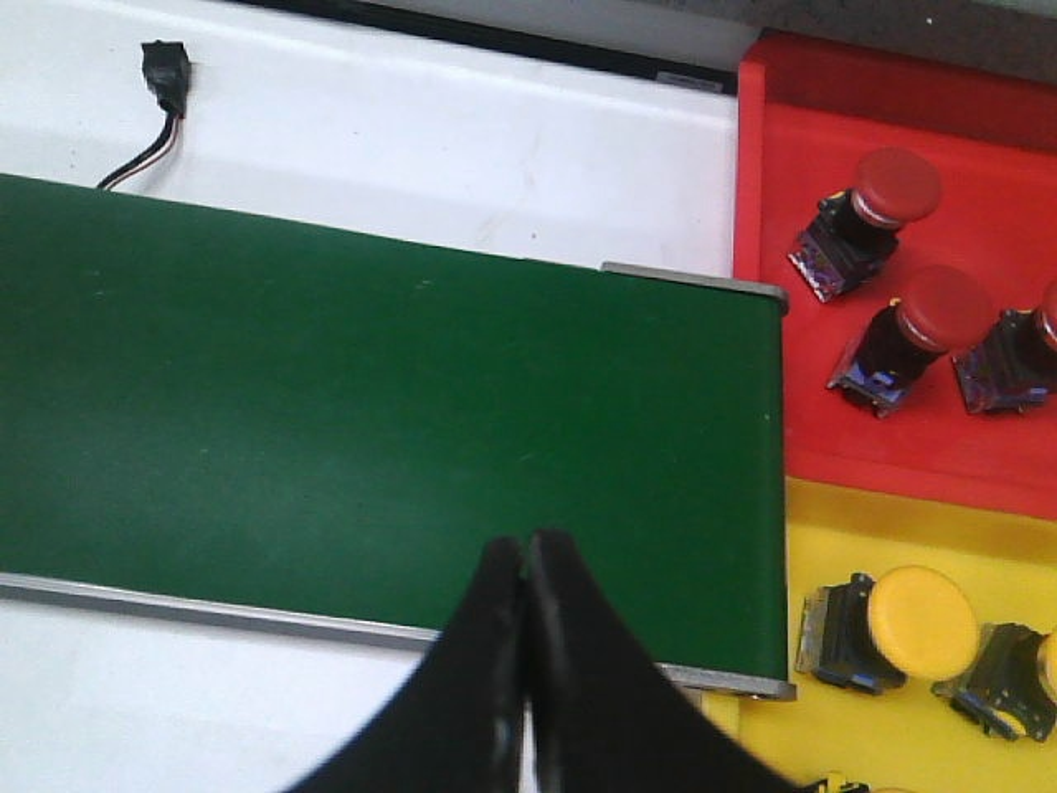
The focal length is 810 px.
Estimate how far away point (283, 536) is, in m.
0.277
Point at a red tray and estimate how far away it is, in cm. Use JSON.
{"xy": [823, 103], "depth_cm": 46.2}
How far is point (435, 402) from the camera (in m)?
0.303
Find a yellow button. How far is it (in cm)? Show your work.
Position in the image: (922, 623)
Endpoints: (923, 567), (923, 676)
Apparent size = 676 - 567 = 109 px
Physical size ~ 3.6 cm
Distance from the camera = focal length * physical size / apparent size = 810 * 3.6 / 109 = 26.8 cm
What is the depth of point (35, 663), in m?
0.315
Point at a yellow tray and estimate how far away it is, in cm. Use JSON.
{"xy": [900, 739], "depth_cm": 33.5}
